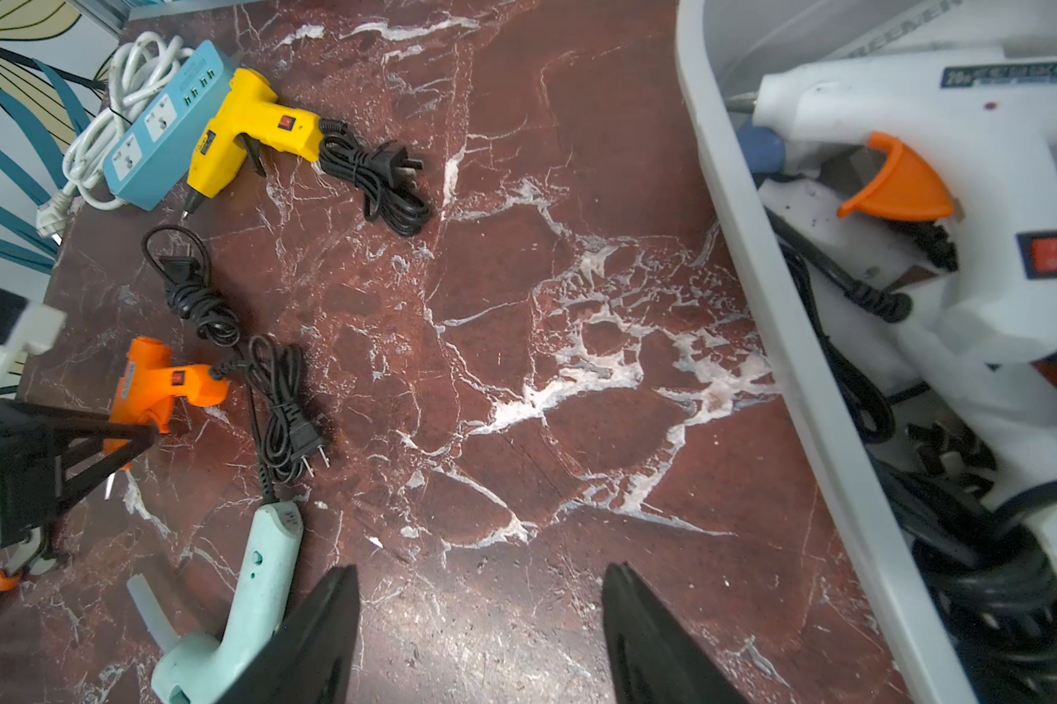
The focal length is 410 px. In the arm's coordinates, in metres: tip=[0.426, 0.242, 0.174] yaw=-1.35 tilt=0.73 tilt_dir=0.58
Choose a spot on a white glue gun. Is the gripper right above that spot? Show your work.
White glue gun: pixel (947, 116)
Spot straight below the gripper: (560, 505)
Error right in the picture ~ 0.149 m
Error up in the picture ~ 0.136 m
Picture right, in the arm's axes = (cos(yaw), sin(yaw)) = (cos(-1.35), sin(-1.35)) = (0.219, -0.976)
Picture up, in the arm's axes = (-sin(yaw), cos(yaw)) = (0.976, 0.219)
Move = error right * picture right + error up * picture up = 0.149 * (0.219, -0.976) + 0.136 * (0.976, 0.219) = (0.165, -0.116) m
Target = tip + move = (0.426, 0.242) + (0.165, -0.116) = (0.591, 0.126) m
Length of the move = sqrt(0.165**2 + (-0.116)**2) = 0.202 m
Lined up (within 0.02 m)? 0.202 >= 0.02, so no
